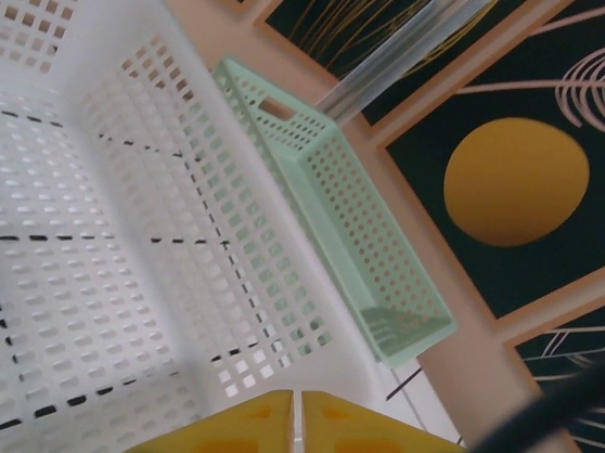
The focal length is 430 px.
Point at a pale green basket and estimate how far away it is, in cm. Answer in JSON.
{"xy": [348, 219], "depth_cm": 60.6}
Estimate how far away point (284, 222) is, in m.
0.260
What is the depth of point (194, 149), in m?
0.283
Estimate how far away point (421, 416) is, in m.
0.508
